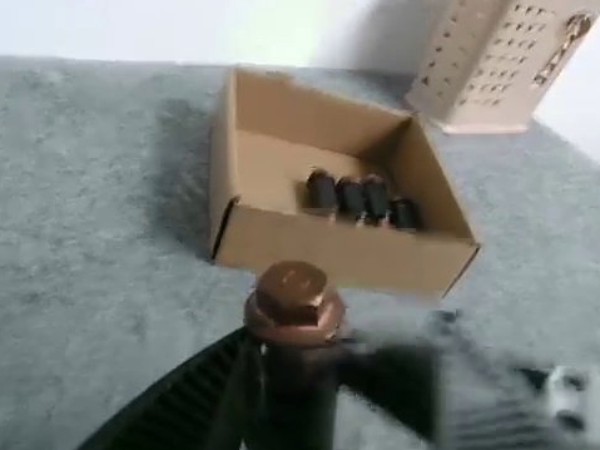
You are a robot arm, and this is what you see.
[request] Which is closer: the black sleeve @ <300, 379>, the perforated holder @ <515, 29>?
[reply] black sleeve
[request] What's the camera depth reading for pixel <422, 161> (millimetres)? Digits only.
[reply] 412
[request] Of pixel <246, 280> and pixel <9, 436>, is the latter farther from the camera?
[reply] No.
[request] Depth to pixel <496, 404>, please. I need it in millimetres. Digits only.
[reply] 98
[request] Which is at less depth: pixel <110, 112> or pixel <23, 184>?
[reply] pixel <23, 184>
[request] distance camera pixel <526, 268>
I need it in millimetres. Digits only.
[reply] 420
